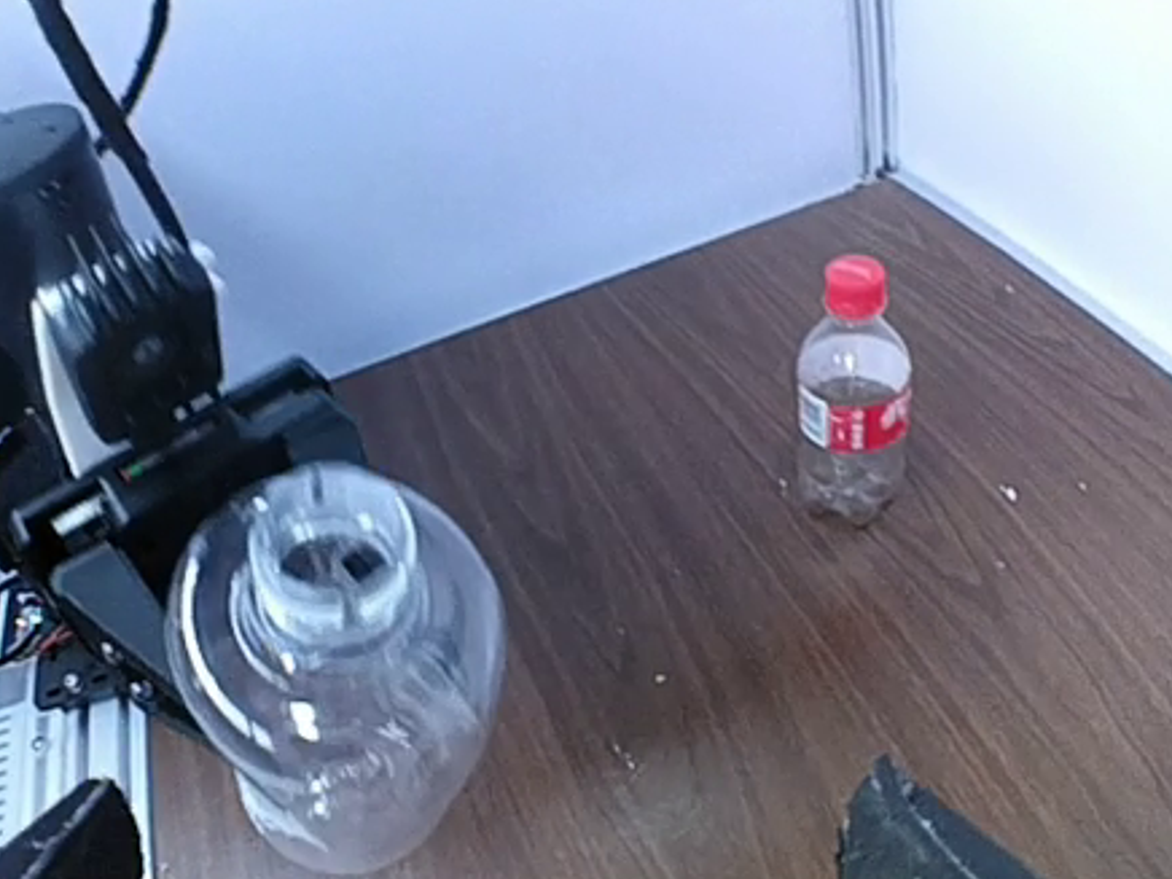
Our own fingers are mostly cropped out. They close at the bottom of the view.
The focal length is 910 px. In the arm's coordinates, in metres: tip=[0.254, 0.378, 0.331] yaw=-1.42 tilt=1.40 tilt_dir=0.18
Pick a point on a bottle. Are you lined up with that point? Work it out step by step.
Bottle: pixel (337, 627)
Spot straight below the gripper: below the picture
Error right in the picture ≈ -0.030 m
Error up in the picture ≈ 0.050 m
Picture right, in the arm's axes = (cos(yaw), sin(yaw)) = (cos(-1.42), sin(-1.42)) = (0.150, -0.989)
Picture up, in the arm's axes = (-sin(yaw), cos(yaw)) = (0.989, 0.150)
Move = error right × picture right + error up × picture up = -0.030 × (0.150, -0.989) + 0.050 × (0.989, 0.150) = (0.045, 0.037) m
Goal = tip + move = (0.254, 0.378) + (0.045, 0.037) = (0.299, 0.415) m
Length of the move = √(0.045² + 0.037²) = 0.058 m
Lined up (within 0.02 m)? 0.058 ≥ 0.02, so no
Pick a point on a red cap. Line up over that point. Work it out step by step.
Red cap: pixel (856, 283)
Spot straight below the gripper: below the picture
Error right in the picture ≈ 0.151 m
Error up in the picture ≈ 0.311 m
Picture right, in the arm's axes = (cos(yaw), sin(yaw)) = (cos(-1.42), sin(-1.42)) = (0.150, -0.989)
Picture up, in the arm's axes = (-sin(yaw), cos(yaw)) = (0.989, 0.150)
Move = error right × picture right + error up × picture up = 0.151 × (0.150, -0.989) + 0.311 × (0.989, 0.150) = (0.330, -0.103) m
Goal = tip + move = (0.254, 0.378) + (0.330, -0.103) = (0.584, 0.275) m
Length of the move = √(0.330² + (-0.103)²) = 0.346 m
Lined up before moving (within 0.02 m)? 0.346 ≥ 0.02, so no
